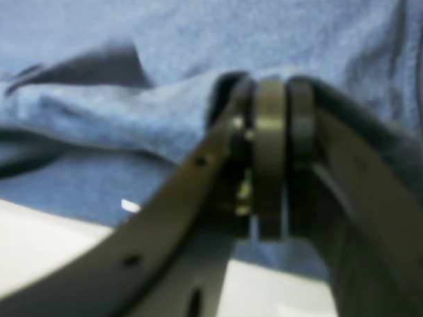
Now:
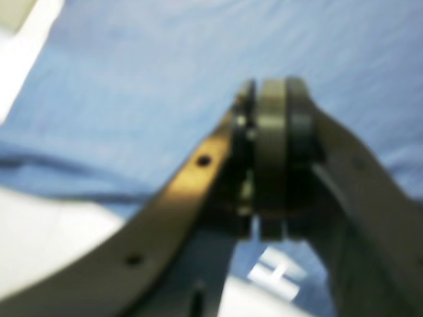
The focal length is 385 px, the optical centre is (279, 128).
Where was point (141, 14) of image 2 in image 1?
out of view
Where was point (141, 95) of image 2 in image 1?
[9, 53]
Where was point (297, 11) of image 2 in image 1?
out of view
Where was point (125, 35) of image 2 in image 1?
out of view
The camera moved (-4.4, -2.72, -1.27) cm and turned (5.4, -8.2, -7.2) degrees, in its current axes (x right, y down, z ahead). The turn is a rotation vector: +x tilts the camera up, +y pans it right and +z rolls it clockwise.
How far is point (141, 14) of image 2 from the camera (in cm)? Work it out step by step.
Same point in image 1: out of view, so can't triangulate
Depth ~ 47.3 cm
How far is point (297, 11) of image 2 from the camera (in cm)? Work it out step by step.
Same point in image 1: out of view, so can't triangulate
Depth ~ 36.4 cm
